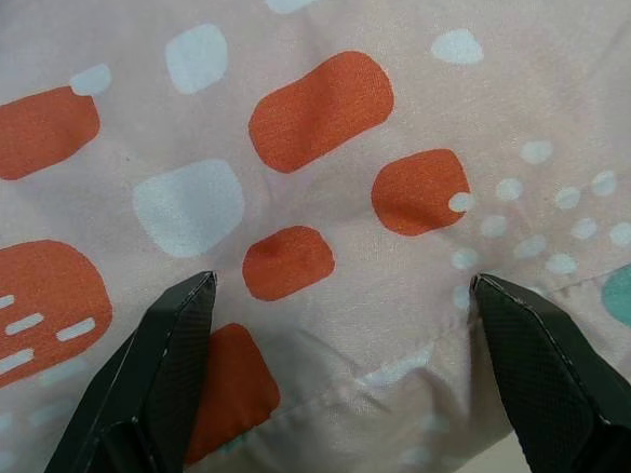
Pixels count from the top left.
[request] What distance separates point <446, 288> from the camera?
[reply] Around 10.3 centimeters.
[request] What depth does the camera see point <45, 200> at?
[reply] Around 10.2 centimeters.
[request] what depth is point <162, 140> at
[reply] Around 10.4 centimeters.
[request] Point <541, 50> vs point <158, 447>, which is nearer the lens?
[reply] Point <158, 447>.
